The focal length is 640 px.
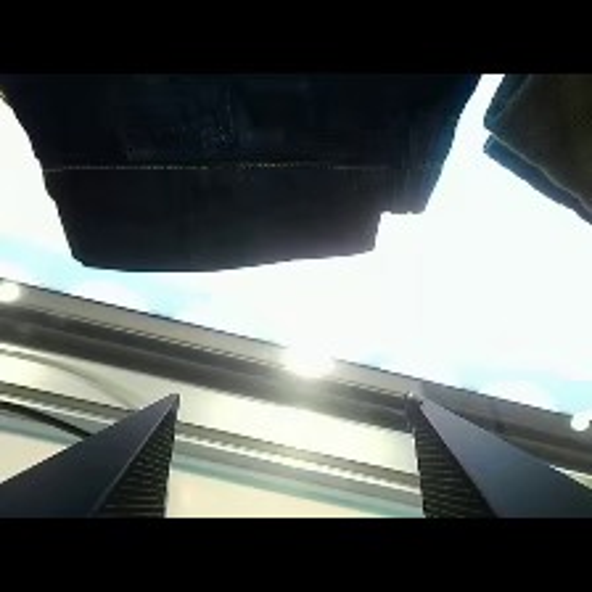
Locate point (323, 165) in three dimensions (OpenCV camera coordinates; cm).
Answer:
(1.7, -5.0, 22.3)

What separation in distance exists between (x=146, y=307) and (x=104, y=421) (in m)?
0.079

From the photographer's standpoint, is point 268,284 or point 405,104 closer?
point 405,104

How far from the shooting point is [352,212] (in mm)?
233

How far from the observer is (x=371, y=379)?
0.344m

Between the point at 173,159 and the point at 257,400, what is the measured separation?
6.66 inches

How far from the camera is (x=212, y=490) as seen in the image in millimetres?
383

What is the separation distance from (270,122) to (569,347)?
20.3cm

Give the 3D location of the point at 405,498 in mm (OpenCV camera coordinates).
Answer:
(76, 112, 371)

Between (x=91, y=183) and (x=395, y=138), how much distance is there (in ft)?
0.362

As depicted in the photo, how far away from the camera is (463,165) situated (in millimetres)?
289

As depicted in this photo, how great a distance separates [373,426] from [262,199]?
17.5 cm

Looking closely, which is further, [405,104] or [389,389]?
[389,389]

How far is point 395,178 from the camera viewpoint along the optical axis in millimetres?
233

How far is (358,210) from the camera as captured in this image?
0.233 metres

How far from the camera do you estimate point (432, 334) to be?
0.328 metres

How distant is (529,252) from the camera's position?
30.4cm

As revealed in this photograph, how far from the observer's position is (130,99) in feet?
0.710

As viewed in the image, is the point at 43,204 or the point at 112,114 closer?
the point at 112,114

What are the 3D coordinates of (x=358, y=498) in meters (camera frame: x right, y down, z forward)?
(0.048, 0.113, 0.374)

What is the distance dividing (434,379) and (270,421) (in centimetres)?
9.4
